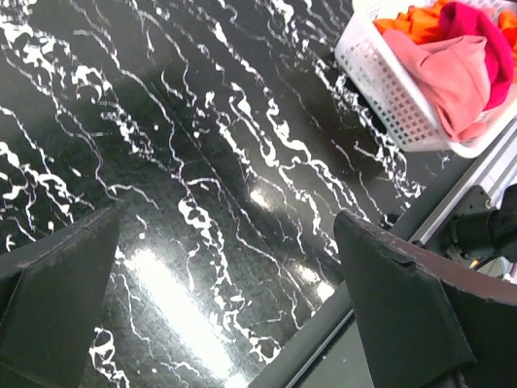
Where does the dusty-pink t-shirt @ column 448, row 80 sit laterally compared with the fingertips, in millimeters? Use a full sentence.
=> Measured sideways from the fingers, the position of the dusty-pink t-shirt @ column 448, row 80 is 254 mm right.
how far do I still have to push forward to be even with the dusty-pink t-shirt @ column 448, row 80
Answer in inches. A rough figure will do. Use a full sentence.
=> The remaining forward travel before the fingers are even with the dusty-pink t-shirt @ column 448, row 80 is 11 in.
